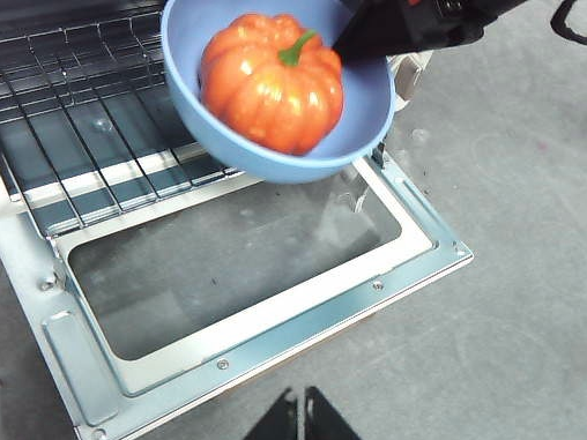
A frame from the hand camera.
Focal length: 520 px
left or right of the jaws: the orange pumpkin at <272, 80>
left
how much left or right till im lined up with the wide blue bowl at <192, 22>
left by 0.064 metres
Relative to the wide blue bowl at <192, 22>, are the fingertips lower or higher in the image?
lower
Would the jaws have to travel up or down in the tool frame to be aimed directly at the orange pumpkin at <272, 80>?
up
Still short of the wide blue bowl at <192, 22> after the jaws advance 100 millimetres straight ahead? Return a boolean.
true
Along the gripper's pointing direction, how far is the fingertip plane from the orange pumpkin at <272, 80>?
roughly 0.195 metres
